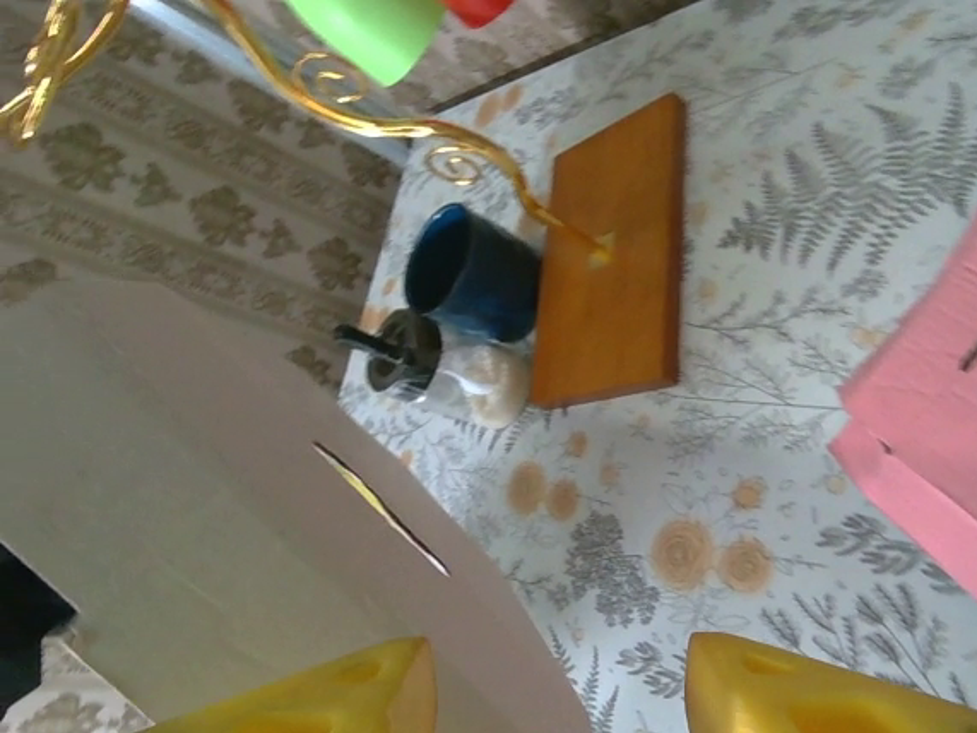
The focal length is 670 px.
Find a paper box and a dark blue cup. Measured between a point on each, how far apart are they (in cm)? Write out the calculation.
Paper box: pixel (967, 440), depth ≈ 27.7 cm
Dark blue cup: pixel (473, 274), depth ≈ 47.6 cm
Gap across the image ≈ 25.5 cm
Depth gap = 47.6 - 27.7 = 19.9 cm
Straight-line distance = √(gap across the image² + depth gap²) = √(25.5² + 19.9²) = 32.3 cm
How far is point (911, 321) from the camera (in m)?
0.304
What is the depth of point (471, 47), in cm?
65.1
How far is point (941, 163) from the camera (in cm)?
33.3
